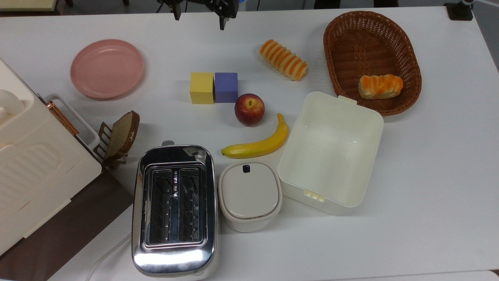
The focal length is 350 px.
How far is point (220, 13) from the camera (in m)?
0.641
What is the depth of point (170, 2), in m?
0.645
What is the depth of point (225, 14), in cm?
64.6
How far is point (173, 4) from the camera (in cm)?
65.1
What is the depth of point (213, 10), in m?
0.630
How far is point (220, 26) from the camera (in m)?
0.679
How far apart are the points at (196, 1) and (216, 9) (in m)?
0.039
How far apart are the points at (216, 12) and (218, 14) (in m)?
0.005
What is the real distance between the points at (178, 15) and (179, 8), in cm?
1.3
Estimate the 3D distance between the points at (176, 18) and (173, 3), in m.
0.043
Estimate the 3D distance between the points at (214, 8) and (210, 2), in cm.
1.3
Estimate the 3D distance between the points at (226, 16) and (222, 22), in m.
0.017
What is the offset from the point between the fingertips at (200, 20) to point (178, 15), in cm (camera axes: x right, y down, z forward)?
-4.3, -0.9, -0.5
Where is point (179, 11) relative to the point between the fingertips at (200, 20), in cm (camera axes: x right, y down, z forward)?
-4.1, -1.7, -0.7
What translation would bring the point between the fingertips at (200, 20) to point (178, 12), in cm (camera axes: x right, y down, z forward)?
-4.2, -1.3, -0.9
